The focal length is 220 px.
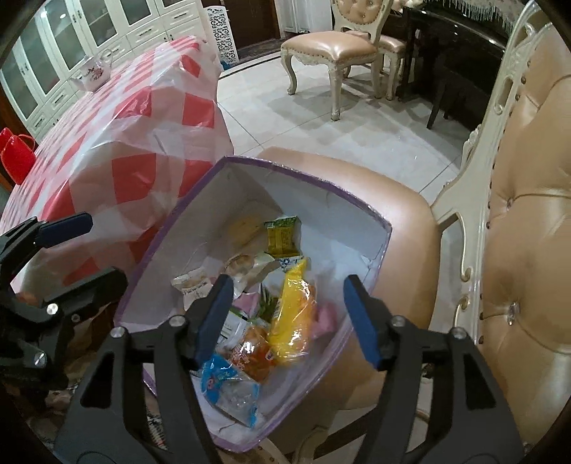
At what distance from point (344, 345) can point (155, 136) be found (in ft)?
1.002

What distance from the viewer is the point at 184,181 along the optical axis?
0.849 ft

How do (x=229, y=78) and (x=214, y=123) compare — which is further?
(x=229, y=78)

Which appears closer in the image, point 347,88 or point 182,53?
point 182,53

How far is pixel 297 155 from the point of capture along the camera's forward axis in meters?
0.486

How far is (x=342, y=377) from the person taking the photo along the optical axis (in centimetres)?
24.5

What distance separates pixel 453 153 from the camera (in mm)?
1051

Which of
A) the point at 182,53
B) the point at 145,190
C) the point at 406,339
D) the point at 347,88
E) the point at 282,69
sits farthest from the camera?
the point at 282,69

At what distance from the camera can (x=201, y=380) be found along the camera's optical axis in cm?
21.2

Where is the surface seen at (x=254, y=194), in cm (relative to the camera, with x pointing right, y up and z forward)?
(-5.6, 4.6, 35.7)

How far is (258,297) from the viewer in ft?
0.961

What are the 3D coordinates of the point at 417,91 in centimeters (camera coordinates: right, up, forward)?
(105.7, 107.4, 133.9)

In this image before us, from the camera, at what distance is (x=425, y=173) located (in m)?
1.001

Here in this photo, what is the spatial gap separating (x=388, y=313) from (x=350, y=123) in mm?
1399

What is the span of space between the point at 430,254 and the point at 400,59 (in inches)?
58.29

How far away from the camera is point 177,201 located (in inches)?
10.34

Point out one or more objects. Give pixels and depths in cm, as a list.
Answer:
- yellow packet (291, 314): 23.5 cm

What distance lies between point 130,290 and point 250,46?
12.256ft
